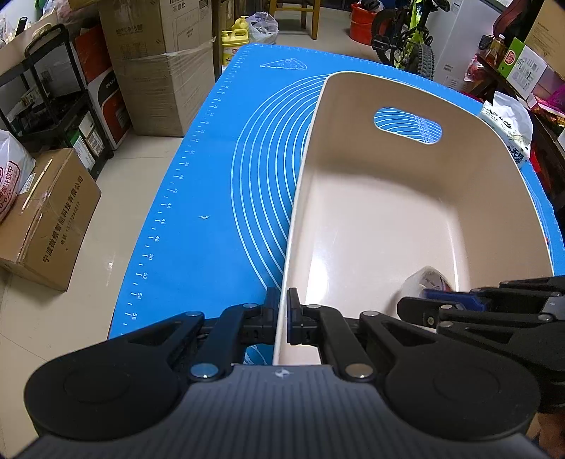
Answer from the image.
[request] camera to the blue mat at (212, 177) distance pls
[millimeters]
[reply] 278 millimeters
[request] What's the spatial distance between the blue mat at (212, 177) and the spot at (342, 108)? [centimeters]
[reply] 15.5 centimeters
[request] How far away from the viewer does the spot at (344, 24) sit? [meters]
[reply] 1.885 meters
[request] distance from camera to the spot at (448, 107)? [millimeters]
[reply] 210 millimeters
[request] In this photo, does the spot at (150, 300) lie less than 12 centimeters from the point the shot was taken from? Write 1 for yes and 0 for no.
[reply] 0
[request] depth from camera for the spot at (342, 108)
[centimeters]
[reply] 23.3 centimeters
